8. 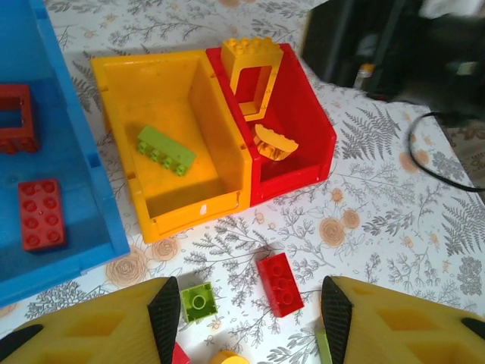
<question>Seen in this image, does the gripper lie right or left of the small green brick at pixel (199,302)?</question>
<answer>Right</answer>
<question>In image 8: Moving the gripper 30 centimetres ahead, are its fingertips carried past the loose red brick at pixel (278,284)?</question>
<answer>Yes</answer>
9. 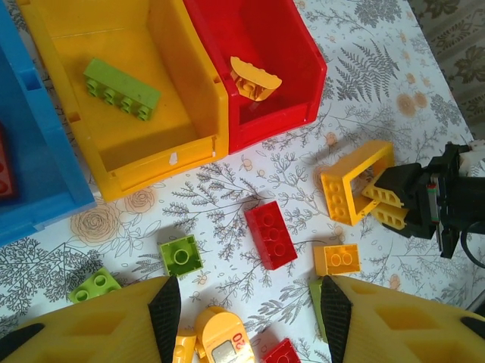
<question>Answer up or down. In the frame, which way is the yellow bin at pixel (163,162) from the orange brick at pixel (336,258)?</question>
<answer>Up</answer>
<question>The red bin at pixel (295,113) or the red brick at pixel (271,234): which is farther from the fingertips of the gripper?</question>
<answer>The red bin</answer>
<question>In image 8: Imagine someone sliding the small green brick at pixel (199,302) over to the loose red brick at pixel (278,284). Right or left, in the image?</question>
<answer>Right</answer>
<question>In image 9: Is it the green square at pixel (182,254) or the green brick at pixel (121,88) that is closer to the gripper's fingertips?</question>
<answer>The green square</answer>
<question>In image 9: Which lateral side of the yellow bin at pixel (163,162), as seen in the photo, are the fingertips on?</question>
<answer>Right</answer>
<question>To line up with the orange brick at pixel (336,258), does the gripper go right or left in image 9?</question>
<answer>Right</answer>
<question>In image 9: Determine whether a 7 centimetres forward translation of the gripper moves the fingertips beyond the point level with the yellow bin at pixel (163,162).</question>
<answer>No</answer>
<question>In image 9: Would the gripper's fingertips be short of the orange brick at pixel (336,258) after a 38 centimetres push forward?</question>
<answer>No</answer>
